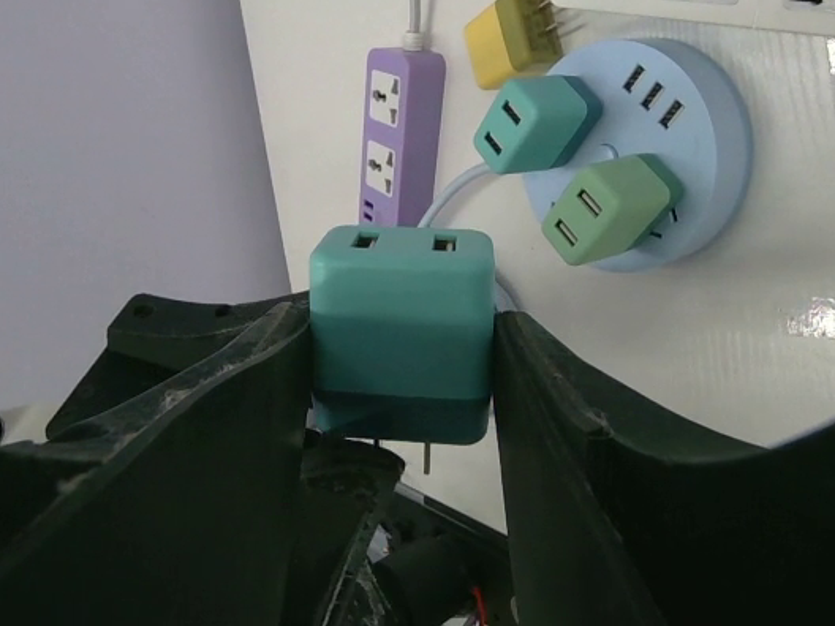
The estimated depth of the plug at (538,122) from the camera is 0.259 m.
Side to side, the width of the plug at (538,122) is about 0.055 m.
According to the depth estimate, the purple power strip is 0.396 m from the camera.
